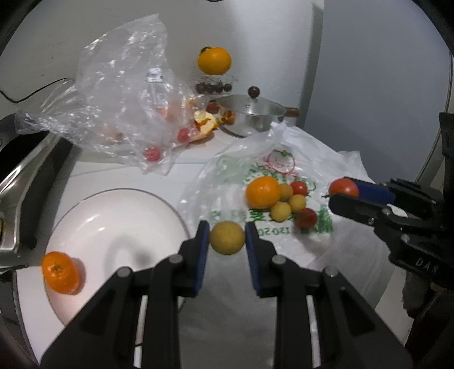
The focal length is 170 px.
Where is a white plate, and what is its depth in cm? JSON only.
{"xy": [112, 230], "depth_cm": 16.9}
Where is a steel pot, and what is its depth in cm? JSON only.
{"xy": [245, 115], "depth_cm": 33.9}
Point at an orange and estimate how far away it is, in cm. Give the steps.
Location: (264, 190)
Endpoints: (246, 198), (280, 187)
Size in pixels = sqrt((280 - 246)^2 + (198 - 187)^2) = 36 px
True size ≈ 4.4 cm
Distance from the camera = focal length * true size / size in pixels = 170 * 4.4 / 36 = 20.8 cm
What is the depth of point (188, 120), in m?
0.31
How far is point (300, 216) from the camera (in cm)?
19.4
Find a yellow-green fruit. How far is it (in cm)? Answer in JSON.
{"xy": [226, 235], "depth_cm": 11.0}
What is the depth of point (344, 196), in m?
0.11
